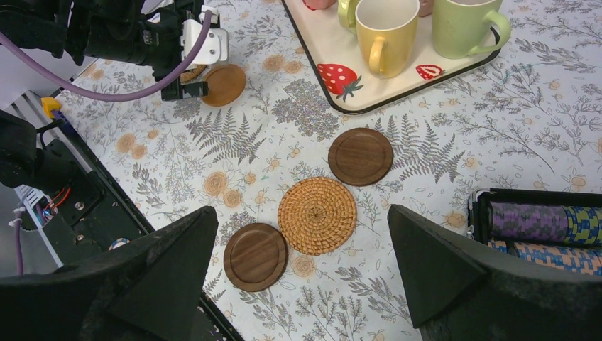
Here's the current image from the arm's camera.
How far back from the lens is pixel <294, 84> (mm)? Digits only. -> 516
Can you tell how far pixel <160, 165> is from the camera (mm)? Digits only. -> 515
Tell me if pixel <386, 153> is farther away than pixel <164, 278>. True or false? -> True
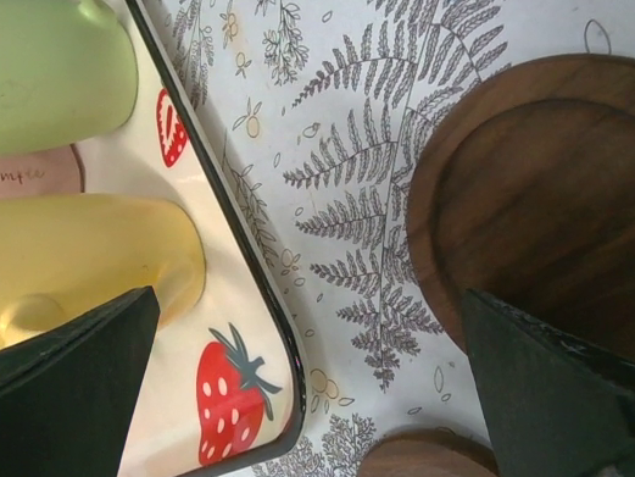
How far back from the lens is pixel <382, 149> (mm)? Digits only. -> 173
Can you tell how far pixel <37, 393> is from the camera (mm)? Digits only. -> 85
Tell me if pixel <617, 364> is farther away than pixel <517, 159>. True or false? -> False
